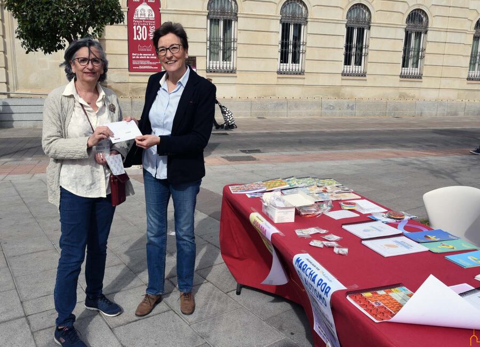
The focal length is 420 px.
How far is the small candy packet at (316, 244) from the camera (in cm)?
242.8
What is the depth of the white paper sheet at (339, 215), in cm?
296.5
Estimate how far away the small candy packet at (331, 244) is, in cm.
242.0
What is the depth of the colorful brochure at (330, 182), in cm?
372.9
